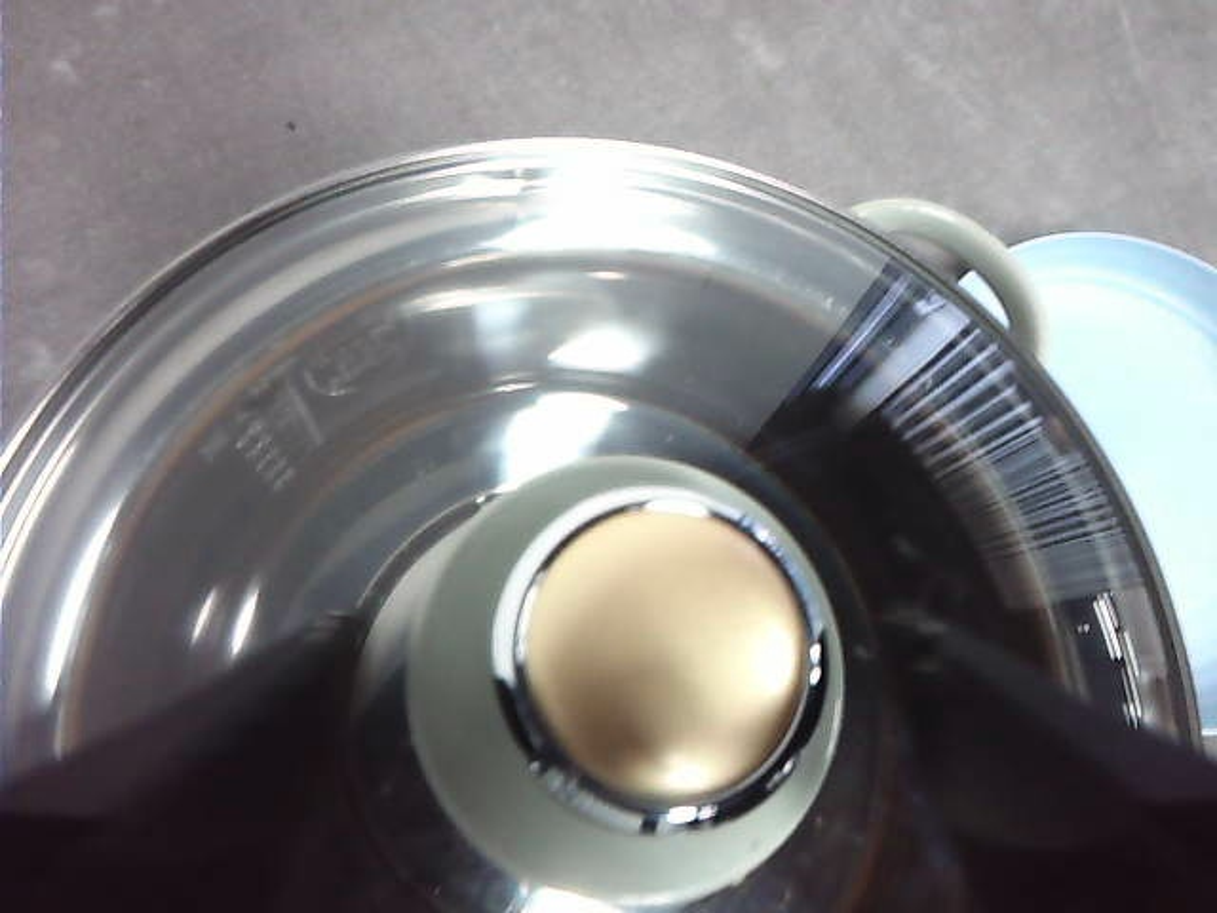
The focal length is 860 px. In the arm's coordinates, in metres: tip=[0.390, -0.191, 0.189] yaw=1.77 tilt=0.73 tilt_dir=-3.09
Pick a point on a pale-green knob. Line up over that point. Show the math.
Pale-green knob: at (656, 664)
Where the gripper would land: (622, 632)
Error right in the image ~ 0.000 m
Error up in the image ~ -0.009 m
Image right, in the arm's axes = (cos(yaw), sin(yaw)) = (cos(1.77), sin(1.77)) = (-0.198, 0.980)
Image up, in the arm's axes = (-sin(yaw), cos(yaw)) = (-0.980, -0.198)
Move = error right * image right + error up * image up = 0.000 * (-0.198, 0.980) + (-0.009) * (-0.980, -0.198) = (0.009, 0.002) m
Goal = tip + move = (0.390, -0.191) + (0.009, 0.002) = (0.399, -0.189) m
Length of the move = sqrt(0.009**2 + 0.002**2) = 0.009 m
Lined up before the move (within 0.02 m)? 0.009 < 0.02, so yes
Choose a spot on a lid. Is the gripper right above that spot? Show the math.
Lid: at (438, 379)
Where the gripper would land: (622, 632)
Error right in the image ~ -0.036 m
Error up in the image ~ 0.064 m
Image right, in the arm's axes = (cos(yaw), sin(yaw)) = (cos(1.77), sin(1.77)) = (-0.198, 0.980)
Image up, in the arm's axes = (-sin(yaw), cos(yaw)) = (-0.980, -0.198)
Move = error right * image right + error up * image up = -0.036 * (-0.198, 0.980) + 0.064 * (-0.980, -0.198) = (-0.056, -0.048) m
Goal = tip + move = (0.390, -0.191) + (-0.056, -0.048) = (0.334, -0.239) m
Length of the move = sqrt((-0.056)**2 + (-0.048)**2) = 0.074 m
Lined up (within 0.02 m)? 0.074 >= 0.02, so no
